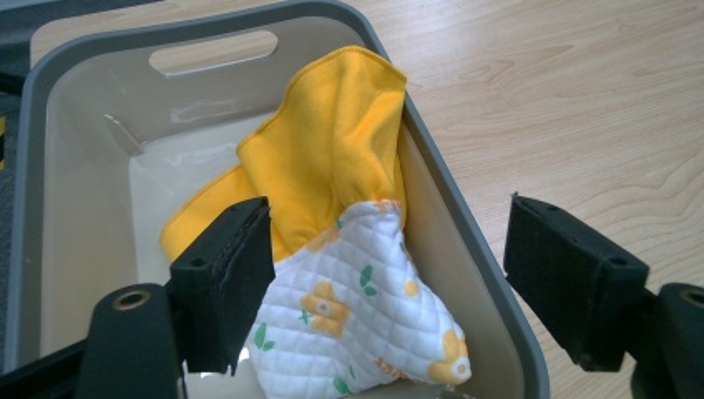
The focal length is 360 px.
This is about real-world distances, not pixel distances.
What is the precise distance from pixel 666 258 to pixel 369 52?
263 mm

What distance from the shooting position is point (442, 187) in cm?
17.9

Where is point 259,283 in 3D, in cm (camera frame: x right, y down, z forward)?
(-2.3, 2.1, 9.1)

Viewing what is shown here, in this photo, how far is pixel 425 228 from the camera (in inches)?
7.86

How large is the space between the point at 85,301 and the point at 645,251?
1.170 feet

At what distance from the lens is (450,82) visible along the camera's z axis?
0.327 meters

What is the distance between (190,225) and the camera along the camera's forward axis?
8.68 inches

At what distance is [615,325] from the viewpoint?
0.227ft

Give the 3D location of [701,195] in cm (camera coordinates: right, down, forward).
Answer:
(27.9, -0.4, 28.6)

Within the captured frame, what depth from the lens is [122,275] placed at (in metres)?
0.215

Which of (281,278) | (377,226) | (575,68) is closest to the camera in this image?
(377,226)

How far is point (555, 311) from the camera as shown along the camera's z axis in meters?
0.081

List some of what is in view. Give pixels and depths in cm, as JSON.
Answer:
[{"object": "quilted flower-print cloth", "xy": [366, 325], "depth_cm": 17.0}, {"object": "yellow cloth", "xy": [332, 150], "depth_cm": 16.8}]

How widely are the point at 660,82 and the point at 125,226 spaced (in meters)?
0.473

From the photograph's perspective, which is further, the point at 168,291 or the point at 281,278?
the point at 281,278

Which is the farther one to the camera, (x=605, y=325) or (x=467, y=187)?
(x=467, y=187)

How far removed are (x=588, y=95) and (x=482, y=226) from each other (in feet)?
0.591

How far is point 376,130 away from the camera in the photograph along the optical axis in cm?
17.0
